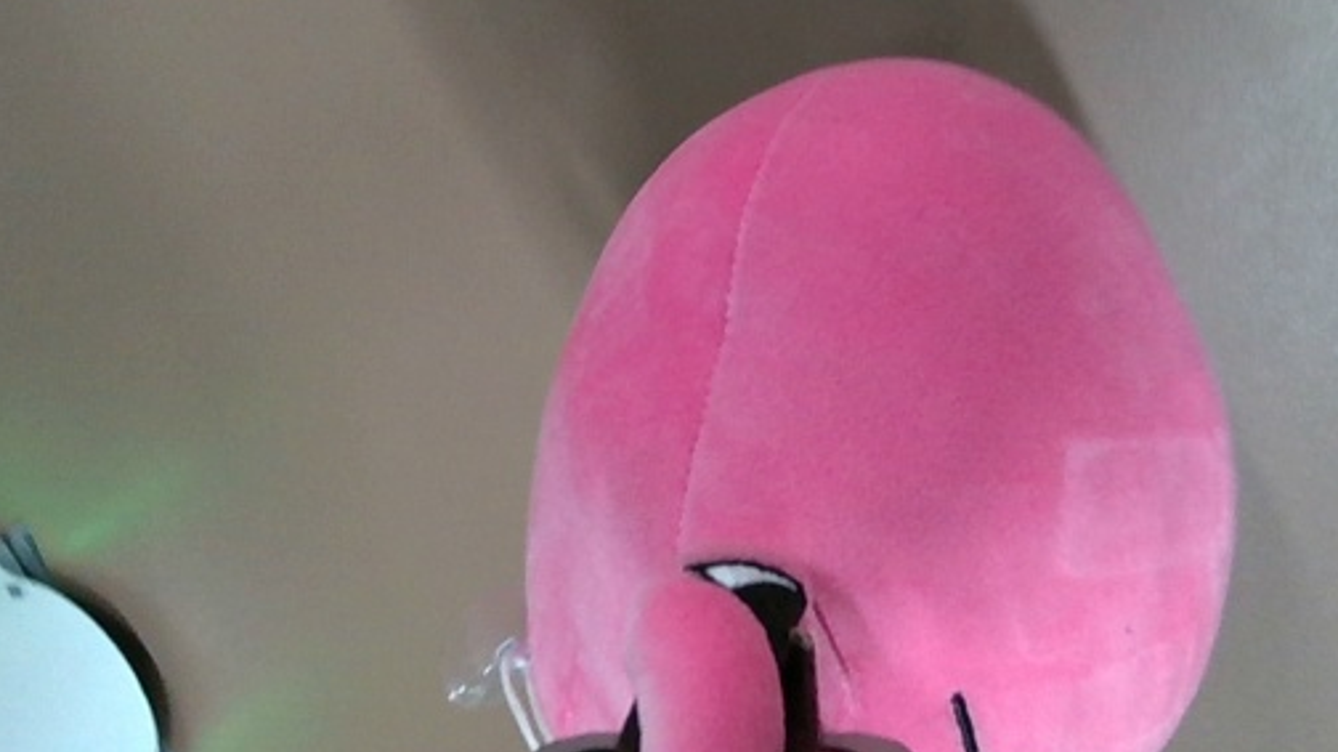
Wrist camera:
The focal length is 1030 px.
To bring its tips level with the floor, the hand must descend 21 centimeters.
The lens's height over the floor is 33 centimeters.
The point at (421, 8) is 0 centimeters above the floor.
